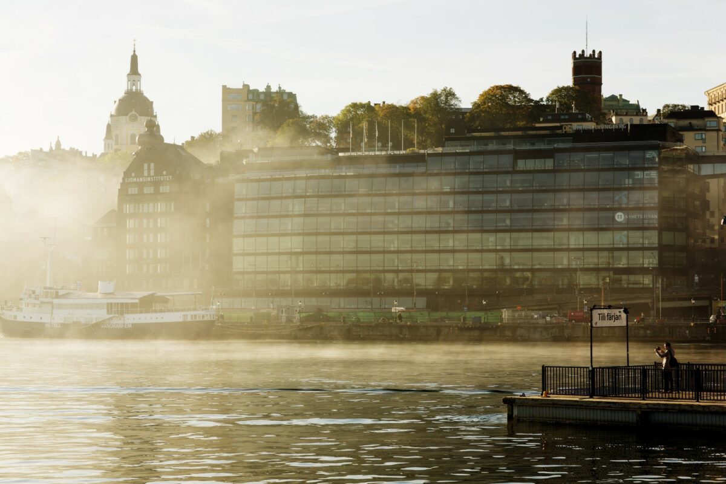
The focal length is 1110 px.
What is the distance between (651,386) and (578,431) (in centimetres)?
676

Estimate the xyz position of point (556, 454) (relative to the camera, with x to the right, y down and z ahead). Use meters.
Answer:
(7.76, 8.53, 44.50)

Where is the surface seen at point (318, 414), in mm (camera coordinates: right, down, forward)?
(-2438, 9437, 60812)

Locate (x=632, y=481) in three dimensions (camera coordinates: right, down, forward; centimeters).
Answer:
(942, 836, 3875)

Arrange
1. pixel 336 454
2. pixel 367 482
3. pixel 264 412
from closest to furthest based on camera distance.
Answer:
pixel 367 482 → pixel 336 454 → pixel 264 412

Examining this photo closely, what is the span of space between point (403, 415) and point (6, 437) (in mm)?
20482

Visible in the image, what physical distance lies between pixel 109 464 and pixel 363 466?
9.94 m

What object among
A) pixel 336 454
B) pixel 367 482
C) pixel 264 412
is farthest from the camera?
pixel 264 412

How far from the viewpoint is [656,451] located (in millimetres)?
45125

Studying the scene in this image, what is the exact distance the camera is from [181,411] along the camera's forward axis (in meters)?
63.0

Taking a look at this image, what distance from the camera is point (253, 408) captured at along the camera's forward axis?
64.5 m

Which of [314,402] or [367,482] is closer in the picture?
[367,482]

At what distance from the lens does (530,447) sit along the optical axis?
46375 millimetres

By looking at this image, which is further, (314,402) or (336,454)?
(314,402)

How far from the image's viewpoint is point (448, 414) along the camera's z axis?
59.5m

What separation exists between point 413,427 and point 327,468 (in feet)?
43.9

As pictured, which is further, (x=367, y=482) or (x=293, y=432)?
(x=293, y=432)

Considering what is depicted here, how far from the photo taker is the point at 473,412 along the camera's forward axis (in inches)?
2367

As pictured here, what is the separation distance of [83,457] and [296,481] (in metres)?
10.9

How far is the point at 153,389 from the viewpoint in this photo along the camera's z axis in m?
77.9

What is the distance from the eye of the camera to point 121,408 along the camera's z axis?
6450 centimetres

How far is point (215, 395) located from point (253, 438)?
890 inches

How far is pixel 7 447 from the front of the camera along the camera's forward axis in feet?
156
